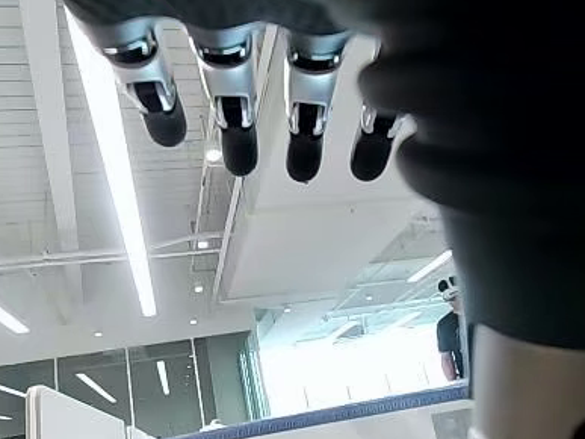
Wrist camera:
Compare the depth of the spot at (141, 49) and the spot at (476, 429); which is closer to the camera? the spot at (476, 429)
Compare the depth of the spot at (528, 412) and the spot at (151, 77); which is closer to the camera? the spot at (528, 412)
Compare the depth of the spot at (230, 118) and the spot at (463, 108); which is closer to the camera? the spot at (463, 108)
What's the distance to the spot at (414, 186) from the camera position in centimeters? 7.4 cm
